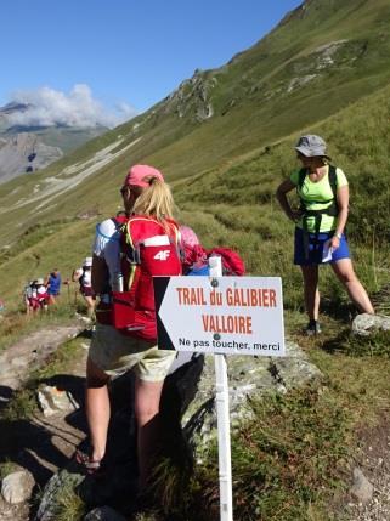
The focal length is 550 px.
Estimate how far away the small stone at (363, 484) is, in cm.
395.1
